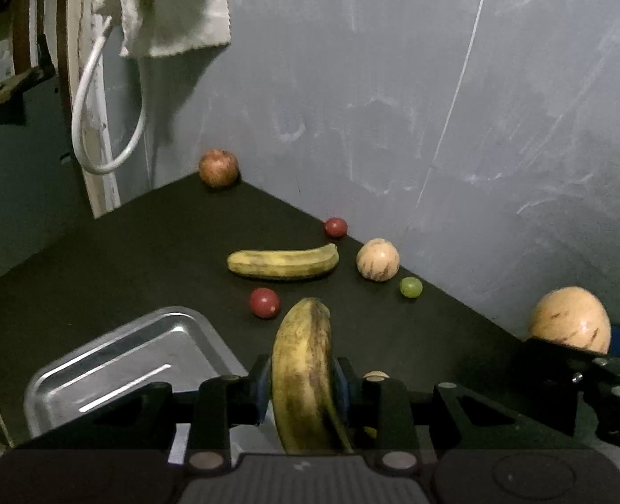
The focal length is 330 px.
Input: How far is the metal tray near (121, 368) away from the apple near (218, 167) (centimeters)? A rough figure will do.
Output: 32 cm
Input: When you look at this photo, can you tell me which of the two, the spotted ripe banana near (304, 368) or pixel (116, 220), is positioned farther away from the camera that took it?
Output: Pixel (116, 220)
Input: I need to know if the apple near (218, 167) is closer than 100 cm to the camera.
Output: Yes
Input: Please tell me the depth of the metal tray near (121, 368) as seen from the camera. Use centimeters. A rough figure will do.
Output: 26 cm
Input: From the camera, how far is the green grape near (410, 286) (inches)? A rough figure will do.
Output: 15 in
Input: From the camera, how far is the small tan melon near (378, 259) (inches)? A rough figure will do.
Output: 15 in
